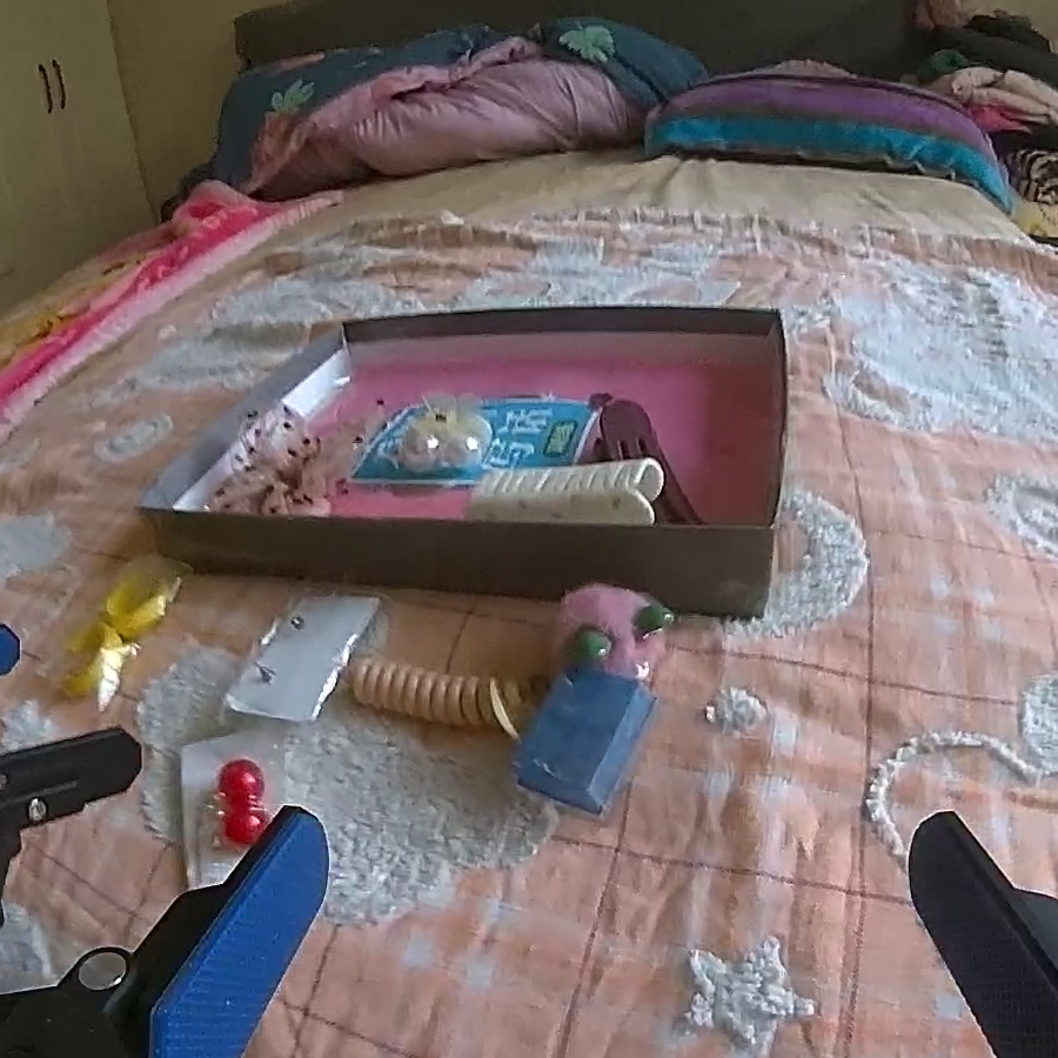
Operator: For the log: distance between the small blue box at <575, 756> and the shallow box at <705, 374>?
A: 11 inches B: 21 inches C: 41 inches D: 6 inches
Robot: A: 11 inches
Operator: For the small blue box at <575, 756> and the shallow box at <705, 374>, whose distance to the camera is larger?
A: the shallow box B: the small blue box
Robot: A: the shallow box
